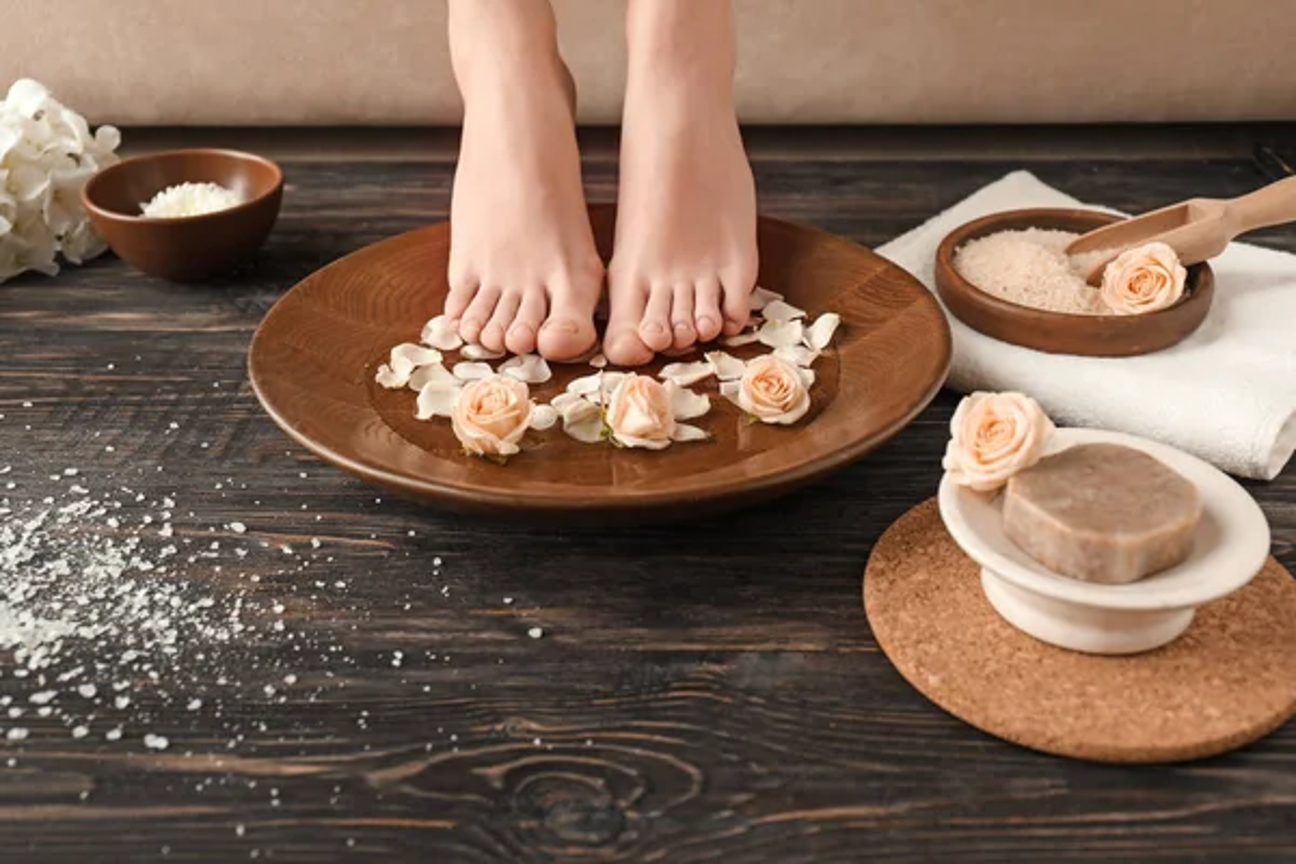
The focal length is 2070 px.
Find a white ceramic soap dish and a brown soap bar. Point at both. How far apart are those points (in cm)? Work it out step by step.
White ceramic soap dish: pixel (1113, 603), depth ≈ 93.0 cm
Brown soap bar: pixel (1102, 515), depth ≈ 94.7 cm
Gap across the image ≈ 3.9 cm
Depth gap = 94.7 - 93.0 = 1.7 cm
Straight-line distance = √(gap across the image² + depth gap²) = √(3.9² + 1.7²) = 4.3 cm
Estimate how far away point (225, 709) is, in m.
0.981
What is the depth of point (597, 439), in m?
1.097
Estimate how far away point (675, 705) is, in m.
0.980
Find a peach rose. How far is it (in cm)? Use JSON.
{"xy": [994, 439], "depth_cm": 98.1}
